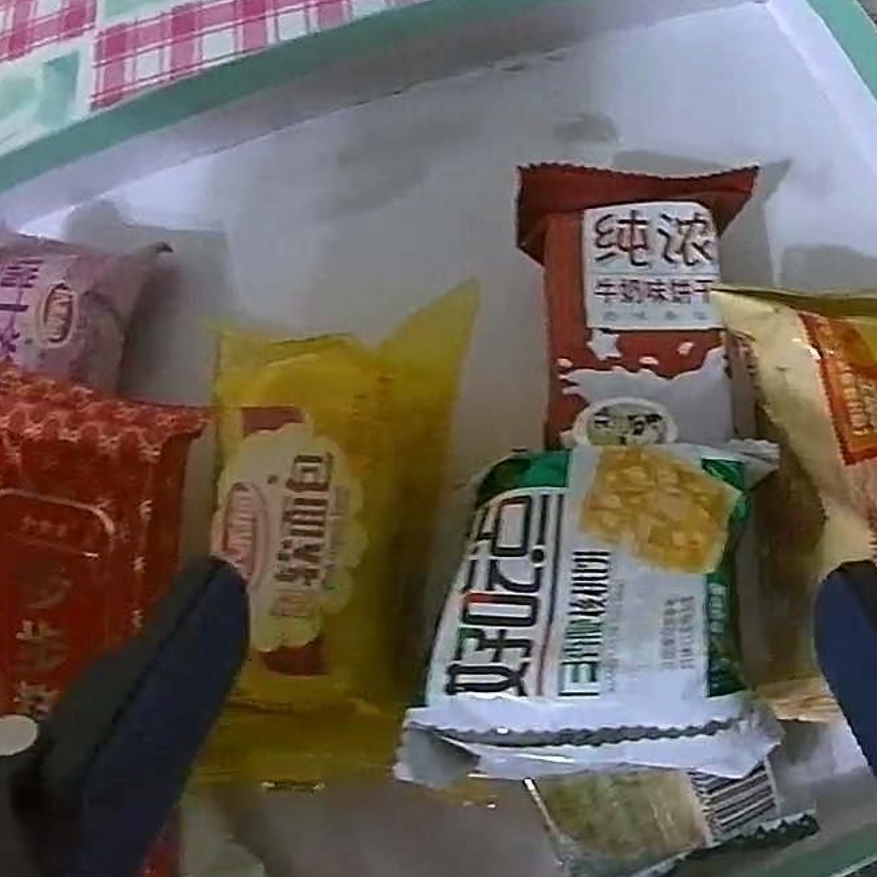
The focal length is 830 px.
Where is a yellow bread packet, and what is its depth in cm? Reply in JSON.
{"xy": [334, 431], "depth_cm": 15.0}
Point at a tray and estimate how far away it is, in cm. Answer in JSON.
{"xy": [326, 177], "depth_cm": 22.4}
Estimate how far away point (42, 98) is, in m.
0.246
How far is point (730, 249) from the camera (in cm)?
21.3
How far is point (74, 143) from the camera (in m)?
0.206
